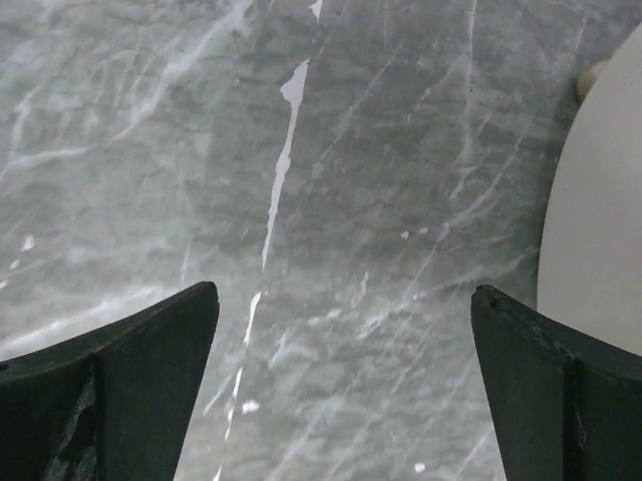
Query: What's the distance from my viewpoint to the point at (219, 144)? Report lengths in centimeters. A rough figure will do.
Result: ~20 centimeters.
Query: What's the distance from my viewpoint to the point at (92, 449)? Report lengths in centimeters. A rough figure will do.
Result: ~8 centimeters.
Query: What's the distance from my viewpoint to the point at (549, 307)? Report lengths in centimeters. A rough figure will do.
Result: ~23 centimeters.
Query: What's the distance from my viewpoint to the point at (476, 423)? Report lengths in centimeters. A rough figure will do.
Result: ~26 centimeters.
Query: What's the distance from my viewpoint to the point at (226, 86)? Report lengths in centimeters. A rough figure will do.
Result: ~20 centimeters.
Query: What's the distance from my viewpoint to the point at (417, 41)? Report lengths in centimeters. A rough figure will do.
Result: ~21 centimeters.
